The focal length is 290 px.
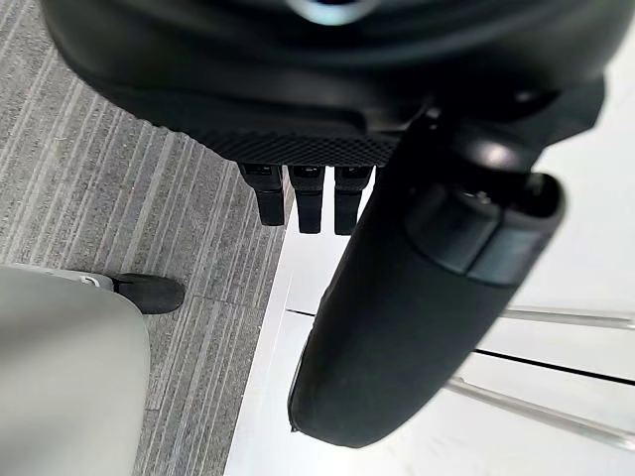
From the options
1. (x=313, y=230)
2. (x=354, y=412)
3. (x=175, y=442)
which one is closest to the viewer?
(x=354, y=412)

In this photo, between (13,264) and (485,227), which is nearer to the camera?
(485,227)

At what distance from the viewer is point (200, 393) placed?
1.921ft

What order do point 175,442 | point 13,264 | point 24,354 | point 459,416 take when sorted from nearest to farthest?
point 24,354, point 459,416, point 13,264, point 175,442

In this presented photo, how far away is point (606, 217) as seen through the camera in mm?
204

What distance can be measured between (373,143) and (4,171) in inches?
25.81

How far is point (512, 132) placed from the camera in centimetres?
4.5

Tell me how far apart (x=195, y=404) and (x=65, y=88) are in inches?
24.07

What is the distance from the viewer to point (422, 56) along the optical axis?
41 millimetres

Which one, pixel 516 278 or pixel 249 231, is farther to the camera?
pixel 249 231

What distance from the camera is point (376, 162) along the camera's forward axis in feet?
0.275

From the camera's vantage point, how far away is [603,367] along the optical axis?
0.602 ft

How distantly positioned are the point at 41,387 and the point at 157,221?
0.498m

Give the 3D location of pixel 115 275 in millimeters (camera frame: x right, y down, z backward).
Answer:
(-384, 40, -525)

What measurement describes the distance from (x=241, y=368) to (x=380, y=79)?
678mm

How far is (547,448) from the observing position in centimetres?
19.6

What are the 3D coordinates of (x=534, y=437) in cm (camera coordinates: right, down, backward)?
(13.8, 12.7, -20.3)

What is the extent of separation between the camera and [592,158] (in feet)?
0.726

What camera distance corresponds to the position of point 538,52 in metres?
0.040

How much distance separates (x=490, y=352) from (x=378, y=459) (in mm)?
168

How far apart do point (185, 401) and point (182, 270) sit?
251 mm

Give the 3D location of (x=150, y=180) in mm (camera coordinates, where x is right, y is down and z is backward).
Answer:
(-344, -136, -561)
